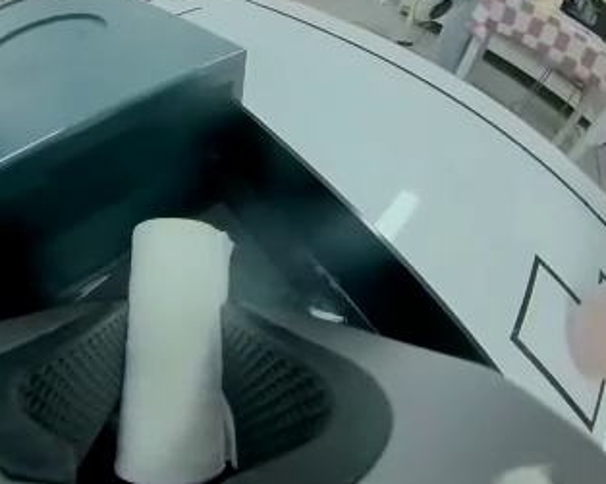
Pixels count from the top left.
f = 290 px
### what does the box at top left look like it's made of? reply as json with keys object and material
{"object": "box", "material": "metal"}

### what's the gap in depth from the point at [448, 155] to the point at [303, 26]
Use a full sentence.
The distance from the camera to the point at [303, 26] exceeds that to the point at [448, 155] by 2.4 inches.

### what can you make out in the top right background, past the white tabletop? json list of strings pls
["pink and white checkered tablecloth", "table with light-coloured legs"]

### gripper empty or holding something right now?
holding something

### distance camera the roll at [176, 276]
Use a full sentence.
The roll at [176, 276] is at a depth of 3.6 inches.

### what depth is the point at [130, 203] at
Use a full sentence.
The distance from the camera to the point at [130, 203] is 4.6 inches.

